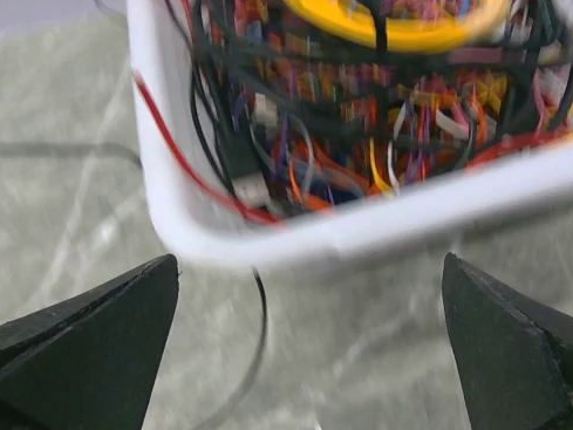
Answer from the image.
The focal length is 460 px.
### Which of these is closer to the viewer: the surface at (447,193) or the surface at (422,321)? Use a full sentence.
Of the surface at (447,193) and the surface at (422,321), the camera is closer to the surface at (447,193).

### Work out how far the surface at (546,87) is from the camera's viewpoint. Use a full sentence.
The surface at (546,87) sits 8.9 inches from the camera.

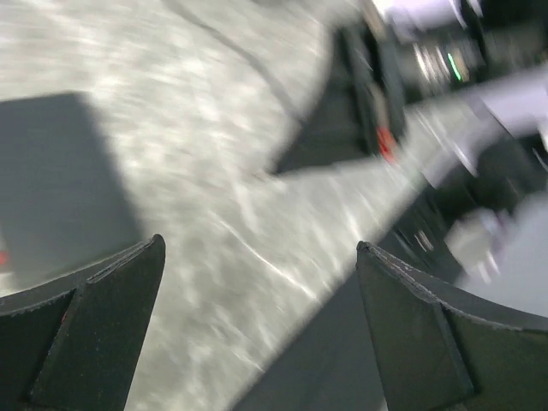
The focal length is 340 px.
### Which of these is closer to the viewer: the surface at (327,385) or the surface at (349,271)? Use a full sentence.
Of the surface at (327,385) and the surface at (349,271), the camera is closer to the surface at (327,385).

### Work out how far the surface at (527,277) is from the camera's viewpoint. Use a full sentence.
The surface at (527,277) sits 19.2 inches from the camera.

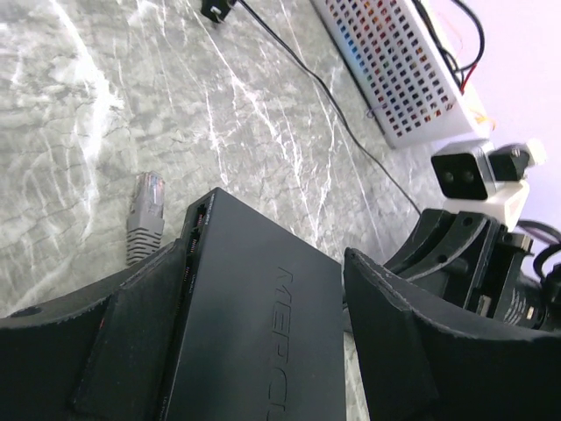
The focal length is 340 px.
### Which of these is closer to the viewer: the surface at (21,172) or the surface at (386,390)? Use a full sentence.
Of the surface at (21,172) and the surface at (386,390), the camera is closer to the surface at (386,390).

### Work out how far the surface at (123,143) is from the camera's viewpoint. Use a full sentence.
The surface at (123,143) sits 6.5 inches from the camera.

